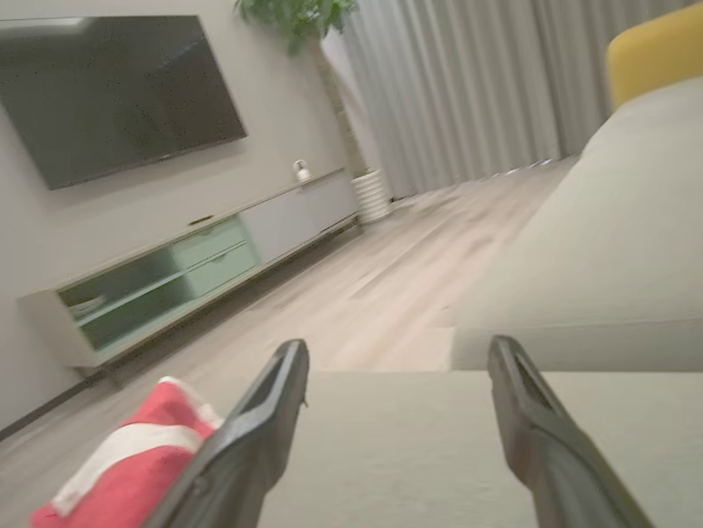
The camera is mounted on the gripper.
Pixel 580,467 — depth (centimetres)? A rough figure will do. It's roughly 7 cm from the lens.
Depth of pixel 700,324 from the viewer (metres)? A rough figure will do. 0.40 m from the camera.
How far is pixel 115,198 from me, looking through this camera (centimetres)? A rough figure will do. 246 cm, roughly.
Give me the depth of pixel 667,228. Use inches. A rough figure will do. Roughly 21 in.
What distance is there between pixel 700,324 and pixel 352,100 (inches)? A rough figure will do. 158 in
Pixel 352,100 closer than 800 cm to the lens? Yes.
